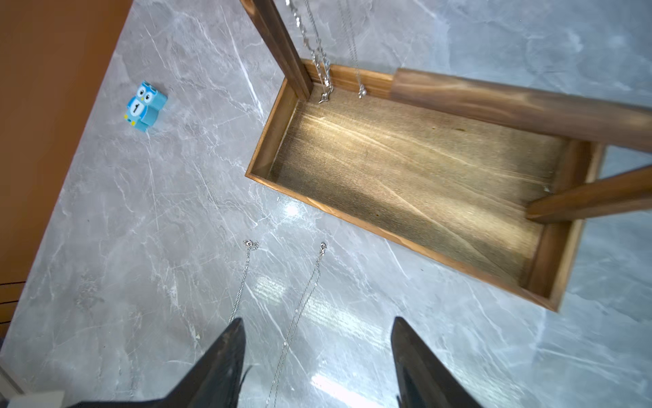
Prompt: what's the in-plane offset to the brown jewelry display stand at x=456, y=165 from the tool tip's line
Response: 141mm right and 11mm up to line up with the brown jewelry display stand.

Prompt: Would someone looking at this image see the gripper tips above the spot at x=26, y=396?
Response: Yes.

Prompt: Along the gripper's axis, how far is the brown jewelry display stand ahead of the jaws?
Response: About 166mm along the axis.

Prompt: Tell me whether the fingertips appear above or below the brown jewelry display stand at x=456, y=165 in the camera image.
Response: In the camera image, the fingertips are below the brown jewelry display stand at x=456, y=165.

